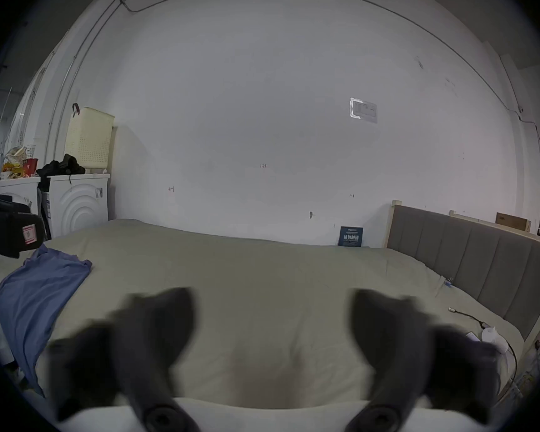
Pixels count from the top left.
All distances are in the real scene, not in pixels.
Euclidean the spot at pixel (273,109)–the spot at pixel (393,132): 901 mm
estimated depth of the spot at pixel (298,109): 1015 mm
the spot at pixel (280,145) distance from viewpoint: 1059 mm
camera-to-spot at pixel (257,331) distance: 366 mm
